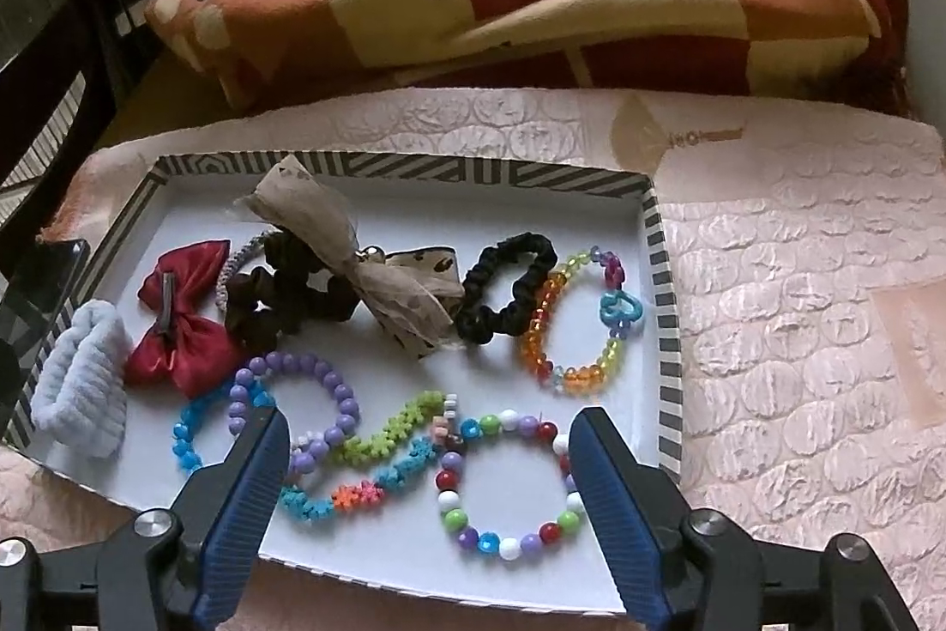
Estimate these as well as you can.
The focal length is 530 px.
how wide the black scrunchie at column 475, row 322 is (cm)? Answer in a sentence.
A gripper closing on the black scrunchie at column 475, row 322 needs an opening of about 3.7 cm.
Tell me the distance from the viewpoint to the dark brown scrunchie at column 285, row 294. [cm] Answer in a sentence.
Relative to the camera, the dark brown scrunchie at column 285, row 294 sits at a depth of 26.0 cm.
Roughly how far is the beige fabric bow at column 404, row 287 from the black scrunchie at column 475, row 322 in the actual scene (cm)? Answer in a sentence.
The vector from the beige fabric bow at column 404, row 287 to the black scrunchie at column 475, row 322 has a length of 3.8 cm.
